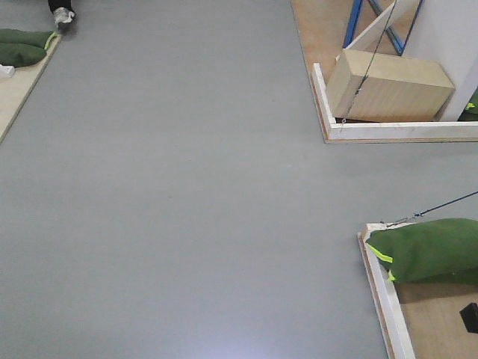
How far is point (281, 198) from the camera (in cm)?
158.9
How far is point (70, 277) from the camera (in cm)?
138.1
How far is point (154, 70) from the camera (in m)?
2.254
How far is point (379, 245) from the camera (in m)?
1.277
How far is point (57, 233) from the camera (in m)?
1.502
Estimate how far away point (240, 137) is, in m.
1.838
